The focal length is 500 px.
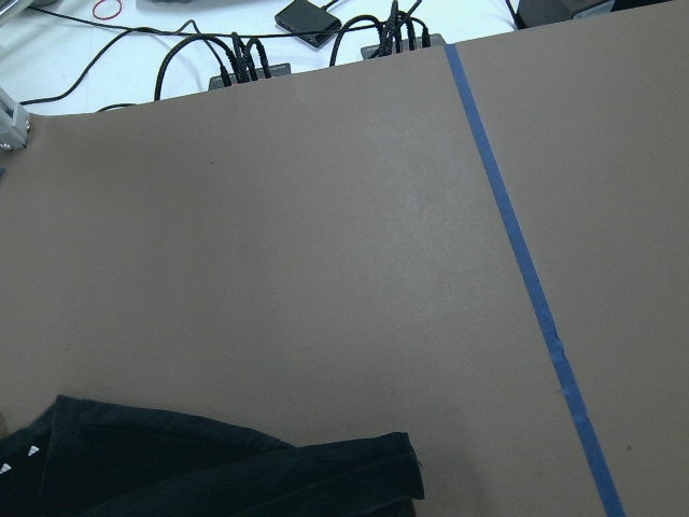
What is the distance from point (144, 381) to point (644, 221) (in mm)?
365

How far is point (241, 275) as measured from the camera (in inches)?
14.23

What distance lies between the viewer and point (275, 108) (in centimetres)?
42.7

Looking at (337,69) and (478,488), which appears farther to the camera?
(337,69)

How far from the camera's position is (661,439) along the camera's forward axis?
11.49 inches

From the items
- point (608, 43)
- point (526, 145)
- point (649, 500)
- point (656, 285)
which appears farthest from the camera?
point (608, 43)

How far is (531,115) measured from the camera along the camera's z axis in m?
0.402

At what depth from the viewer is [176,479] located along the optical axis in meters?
0.301

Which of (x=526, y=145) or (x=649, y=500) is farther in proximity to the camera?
(x=526, y=145)

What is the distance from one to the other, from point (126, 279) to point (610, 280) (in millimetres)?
343

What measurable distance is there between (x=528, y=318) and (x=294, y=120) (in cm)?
24.3

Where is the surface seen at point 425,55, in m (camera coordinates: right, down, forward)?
(0.070, -0.178, 0.439)

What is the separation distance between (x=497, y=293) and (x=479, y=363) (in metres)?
0.051

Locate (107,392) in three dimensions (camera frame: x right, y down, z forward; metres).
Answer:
(-0.160, 0.091, 0.333)

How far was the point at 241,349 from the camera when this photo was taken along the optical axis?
33.8cm

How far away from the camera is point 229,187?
395 mm

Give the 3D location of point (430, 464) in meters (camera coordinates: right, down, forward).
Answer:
(0.050, 0.124, 0.298)

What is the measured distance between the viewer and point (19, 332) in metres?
0.356

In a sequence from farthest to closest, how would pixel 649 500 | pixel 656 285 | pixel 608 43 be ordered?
pixel 608 43
pixel 656 285
pixel 649 500

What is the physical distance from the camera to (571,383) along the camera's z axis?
31.0 centimetres

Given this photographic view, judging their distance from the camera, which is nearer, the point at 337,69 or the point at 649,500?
the point at 649,500

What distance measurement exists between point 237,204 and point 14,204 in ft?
0.610

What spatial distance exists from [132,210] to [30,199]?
9.0cm
